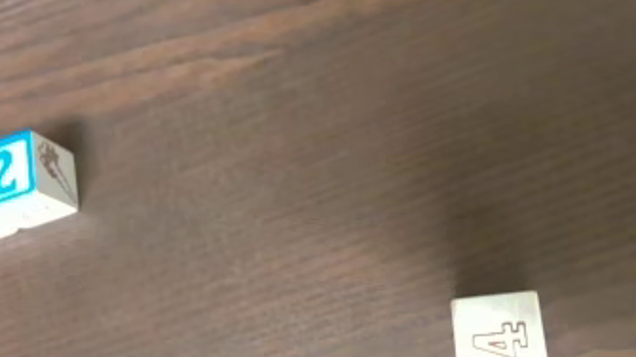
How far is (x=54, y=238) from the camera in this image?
29.0 centimetres

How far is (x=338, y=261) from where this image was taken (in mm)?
252

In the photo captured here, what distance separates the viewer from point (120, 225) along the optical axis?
0.930 feet

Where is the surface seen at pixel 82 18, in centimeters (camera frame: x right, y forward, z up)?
(-11.8, 32.8, 8.1)

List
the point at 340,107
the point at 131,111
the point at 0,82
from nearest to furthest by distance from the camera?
1. the point at 340,107
2. the point at 131,111
3. the point at 0,82

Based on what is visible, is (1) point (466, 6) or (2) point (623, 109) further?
(1) point (466, 6)

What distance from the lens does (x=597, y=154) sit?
0.238 metres

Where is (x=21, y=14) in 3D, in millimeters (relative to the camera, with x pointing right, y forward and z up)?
(-153, 339, 85)

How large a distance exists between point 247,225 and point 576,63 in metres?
0.156

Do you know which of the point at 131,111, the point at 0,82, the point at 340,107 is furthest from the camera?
the point at 0,82

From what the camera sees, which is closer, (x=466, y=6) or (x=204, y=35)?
(x=466, y=6)

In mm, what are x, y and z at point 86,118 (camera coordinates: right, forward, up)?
(-109, 307, 28)

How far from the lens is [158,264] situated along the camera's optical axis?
0.895 ft

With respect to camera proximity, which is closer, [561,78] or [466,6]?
[561,78]

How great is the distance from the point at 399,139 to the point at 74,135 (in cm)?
15.6

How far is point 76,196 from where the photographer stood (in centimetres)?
29.4

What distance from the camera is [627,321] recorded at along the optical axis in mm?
216

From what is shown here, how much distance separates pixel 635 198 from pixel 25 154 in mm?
250

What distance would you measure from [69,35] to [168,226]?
12.2 cm

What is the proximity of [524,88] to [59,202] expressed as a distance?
0.206m

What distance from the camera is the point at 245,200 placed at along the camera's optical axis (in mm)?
272

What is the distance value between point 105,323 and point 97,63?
0.128 m

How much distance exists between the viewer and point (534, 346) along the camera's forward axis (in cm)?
19.4
